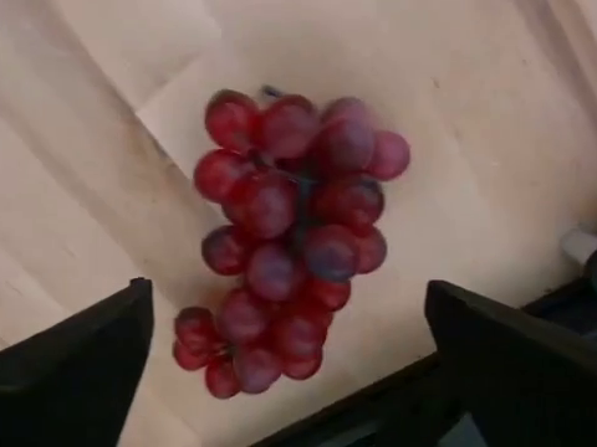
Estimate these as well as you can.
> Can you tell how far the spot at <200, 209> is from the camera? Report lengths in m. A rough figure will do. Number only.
0.17
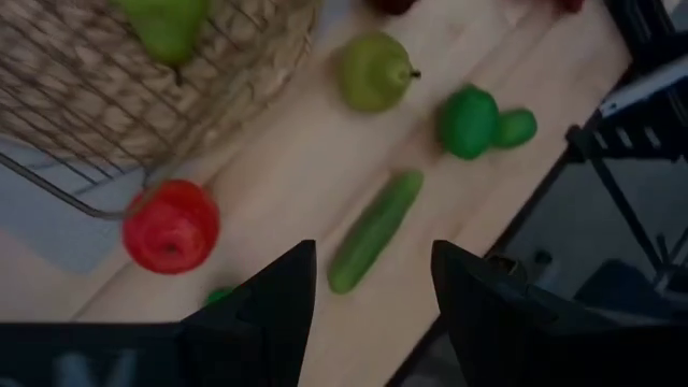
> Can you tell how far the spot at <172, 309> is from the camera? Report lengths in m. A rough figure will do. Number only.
0.36
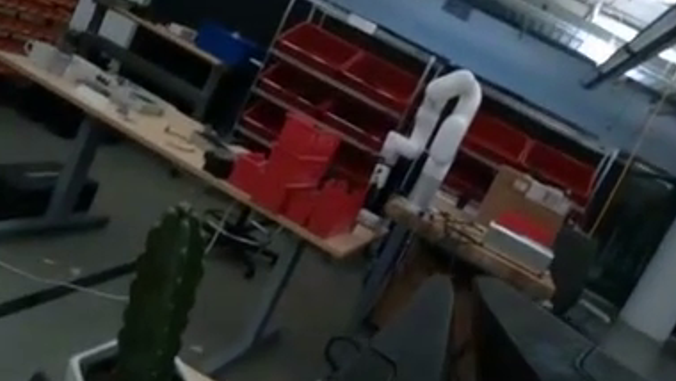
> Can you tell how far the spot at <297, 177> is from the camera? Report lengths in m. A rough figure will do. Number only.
2.35
